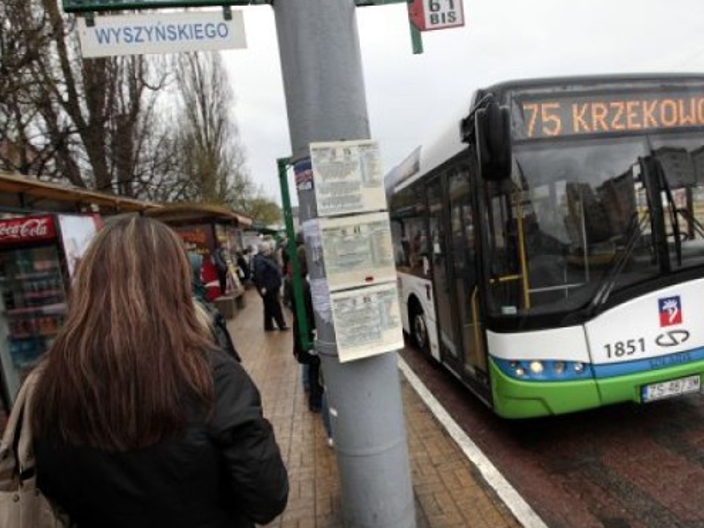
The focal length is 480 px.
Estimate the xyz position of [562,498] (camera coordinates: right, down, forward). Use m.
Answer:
(1.49, 1.66, 3.31)

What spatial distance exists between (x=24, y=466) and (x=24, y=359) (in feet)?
21.9

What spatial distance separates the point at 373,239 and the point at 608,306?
92.9 inches

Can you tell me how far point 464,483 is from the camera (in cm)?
359

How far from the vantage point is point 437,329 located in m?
6.15

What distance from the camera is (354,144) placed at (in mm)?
2183

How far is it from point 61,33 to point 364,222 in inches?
359

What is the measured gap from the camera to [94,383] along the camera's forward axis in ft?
4.42

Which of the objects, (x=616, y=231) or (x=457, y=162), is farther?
(x=457, y=162)

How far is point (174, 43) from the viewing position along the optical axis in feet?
8.12

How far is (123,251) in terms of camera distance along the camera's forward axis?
58.7 inches

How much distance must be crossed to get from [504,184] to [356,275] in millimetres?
2064

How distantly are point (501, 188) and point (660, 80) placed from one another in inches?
64.1

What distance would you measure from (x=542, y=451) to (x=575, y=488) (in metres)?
0.62

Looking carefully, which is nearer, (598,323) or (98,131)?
(598,323)

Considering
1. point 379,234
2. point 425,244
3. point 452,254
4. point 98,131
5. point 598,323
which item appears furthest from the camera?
point 98,131

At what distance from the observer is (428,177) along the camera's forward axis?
5664mm

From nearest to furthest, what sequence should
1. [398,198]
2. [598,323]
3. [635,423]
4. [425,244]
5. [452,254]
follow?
[598,323]
[635,423]
[452,254]
[425,244]
[398,198]

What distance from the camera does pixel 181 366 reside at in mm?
1368

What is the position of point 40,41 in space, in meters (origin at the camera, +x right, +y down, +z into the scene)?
(-5.02, -3.59, 8.22)

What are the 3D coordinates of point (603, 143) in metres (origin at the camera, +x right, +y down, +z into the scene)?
(2.02, -0.97, 3.76)

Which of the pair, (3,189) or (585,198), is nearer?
(585,198)

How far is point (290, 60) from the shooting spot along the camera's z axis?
222 centimetres
